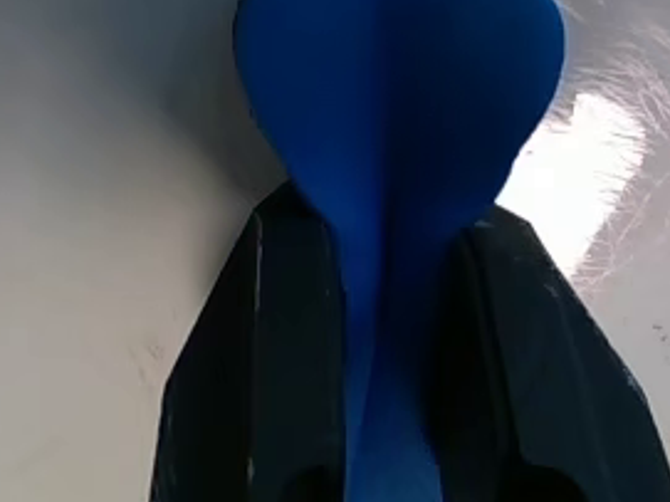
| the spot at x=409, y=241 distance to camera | 4.3 inches. |
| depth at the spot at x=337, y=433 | 3.3 inches. |
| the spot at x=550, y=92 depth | 4.1 inches. |
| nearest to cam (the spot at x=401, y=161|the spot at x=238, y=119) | The spot at x=401, y=161. |
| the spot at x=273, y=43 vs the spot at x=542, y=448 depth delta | 0.8 inches. |
